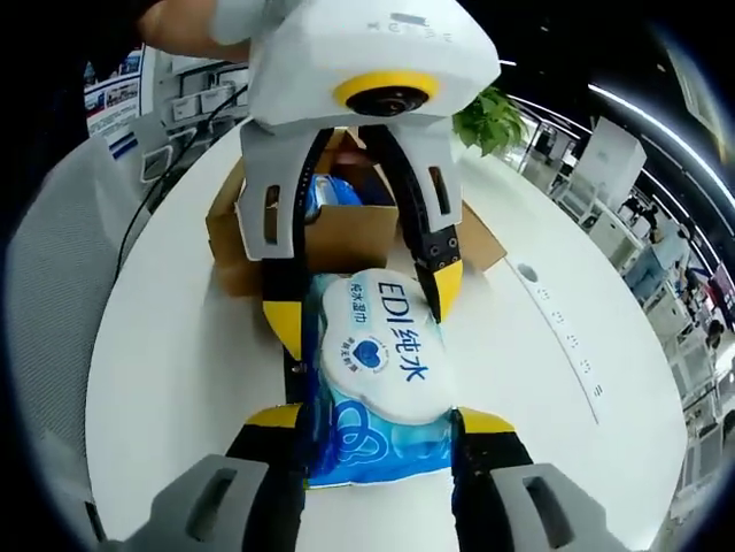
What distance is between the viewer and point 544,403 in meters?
0.19

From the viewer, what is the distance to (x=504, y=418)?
0.586ft

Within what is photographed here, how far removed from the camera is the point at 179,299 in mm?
185

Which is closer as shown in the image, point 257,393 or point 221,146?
point 257,393

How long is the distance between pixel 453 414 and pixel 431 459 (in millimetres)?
37

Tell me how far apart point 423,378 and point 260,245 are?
0.10m

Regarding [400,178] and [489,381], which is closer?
[400,178]

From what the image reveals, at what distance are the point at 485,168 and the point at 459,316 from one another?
72.3 centimetres

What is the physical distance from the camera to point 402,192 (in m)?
0.11

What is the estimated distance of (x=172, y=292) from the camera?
18.7cm

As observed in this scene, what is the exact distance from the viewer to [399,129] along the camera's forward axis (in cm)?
9.0

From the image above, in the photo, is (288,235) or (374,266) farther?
(374,266)

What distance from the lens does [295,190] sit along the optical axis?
95mm

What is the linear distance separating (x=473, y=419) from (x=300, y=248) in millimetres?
110

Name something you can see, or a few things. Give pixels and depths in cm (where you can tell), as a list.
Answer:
- brown cardboard shoe box (346,236): 19.0 cm
- green plant (488,116): 41.7 cm
- round white table (172,345): 15.5 cm
- grey chair (52,286)

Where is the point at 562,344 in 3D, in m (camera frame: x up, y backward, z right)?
(-0.064, -0.250, 0.242)

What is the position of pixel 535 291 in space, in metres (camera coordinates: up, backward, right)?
(0.006, -0.306, 0.231)

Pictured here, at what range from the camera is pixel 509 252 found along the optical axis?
14.11 inches
